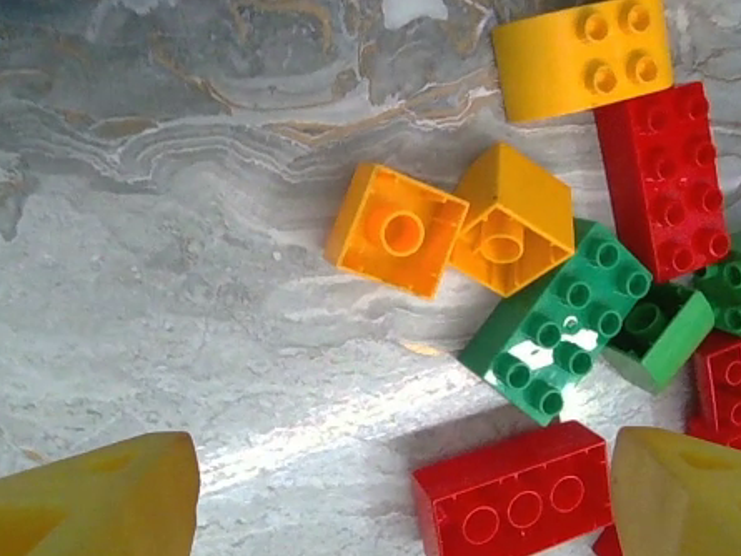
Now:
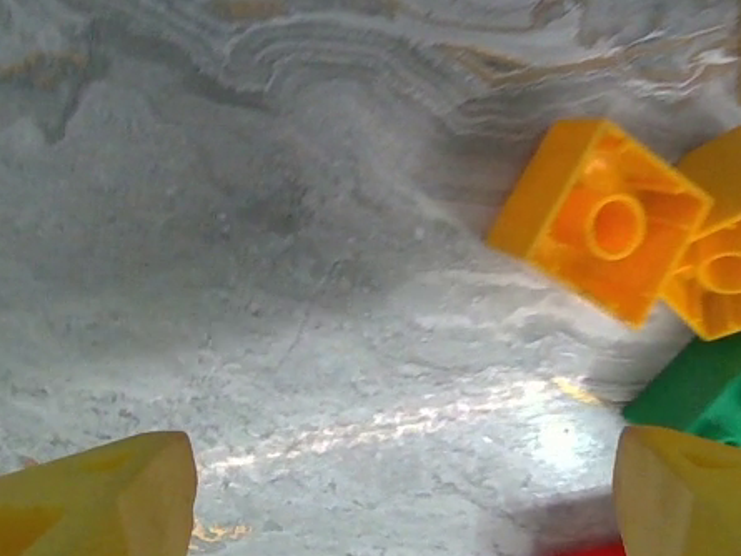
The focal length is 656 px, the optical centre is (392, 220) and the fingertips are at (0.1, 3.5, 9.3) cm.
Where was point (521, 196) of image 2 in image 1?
[340, 220]
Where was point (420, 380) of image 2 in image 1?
[298, 357]
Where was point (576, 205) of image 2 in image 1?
[370, 224]
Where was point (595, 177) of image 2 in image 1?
[380, 202]
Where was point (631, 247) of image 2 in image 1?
[417, 245]
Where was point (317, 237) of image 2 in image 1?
[203, 271]
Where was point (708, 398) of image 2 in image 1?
[506, 338]
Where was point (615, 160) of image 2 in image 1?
[393, 188]
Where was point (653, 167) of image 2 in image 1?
[420, 188]
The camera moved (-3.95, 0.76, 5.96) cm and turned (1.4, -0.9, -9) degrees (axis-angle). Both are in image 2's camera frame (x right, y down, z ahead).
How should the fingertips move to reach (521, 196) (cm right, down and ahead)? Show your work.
Same point in image 1: (340, 220)
Lens distortion: small
Corrected for the turn = (340, 220) rotated by (-1.4, 0.9, 9) degrees = (350, 229)
Shift in x = 350 − 521 = -171 px
Pixels from centre = 350 − 392 = -42 px
Depth = (focal length × move right − pixels from centre × move ahead) ÷ shift = (656 × (-3.95) − (-42) × 5.96) ÷ (-171) = (-2591.2 − (-250.32)) ÷ (-171) = -2340.88 ÷ (-171) = 13.7 cm
Right of the camera = (x − centre x) × depth ÷ focal length = (521 − 392) × 13.7 ÷ 656 = 2.7 cm
Down from the camera = (y − centre y) × depth ÷ focal length = (196 − 220) × 13.7 ÷ 656 = -0.5 cm
Offset = (right, down, depth) − fingertips = (2.7, -0.5, 13.7) − (0.1, 3.5, 9.3) = (2.6, -4.0, 4.4) cm
Is that point where the fingertips would close? no
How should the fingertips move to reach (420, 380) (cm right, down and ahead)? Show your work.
Same point in image 1: (298, 357)
Lens distortion: small
Corrected for the turn = (298, 357) rotated by (-1.4, 0.9, 9) degrees = (286, 358)
Shift in x = 286 − 420 = -134 px
Pixels from centre = 286 − 392 = -106 px
Depth = (focal length × move right − pixels from centre × move ahead) ÷ shift = (656 × (-3.95) − (-106) × 5.96) ÷ (-134) = (-2591.2 − (-631.76)) ÷ (-134) = -1959.44 ÷ (-134) = 14.6 cm
Right of the camera = (x − centre x) × depth ÷ focal length = (420 − 392) × 14.6 ÷ 656 = 0.6 cm
Down from the camera = (y − centre y) × depth ÷ focal length = (380 − 220) × 14.6 ÷ 656 = 3.6 cm
Offset = (right, down, depth) − fingertips = (0.6, 3.6, 14.6) − (0.1, 3.5, 9.3) = (0.5, 0.1, 5.3) cm
Is that point where the fingertips would close? no
